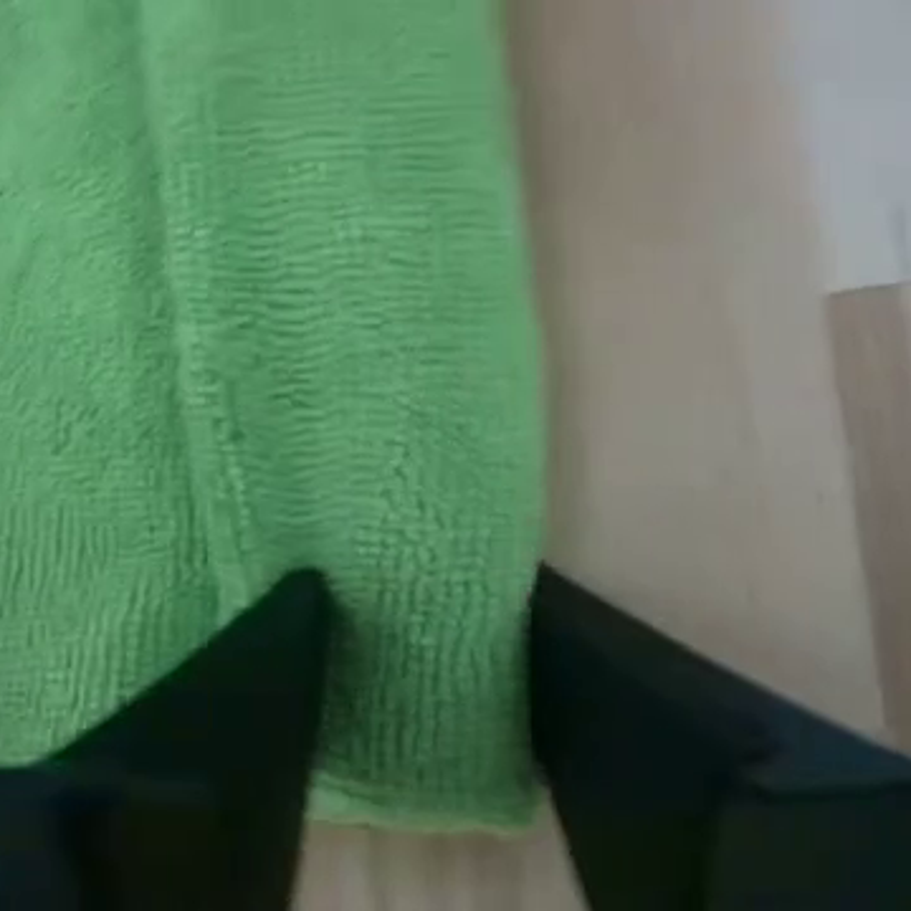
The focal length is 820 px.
The green towel @ (196,388) — how far ahead of the fingertips along the approach axis?
0.5 inches
To aim straight at the green towel @ (196,388), how far up or down in the gripper frame should the gripper travel?
1.0 inches up
left or right for the green towel @ (196,388)
Left
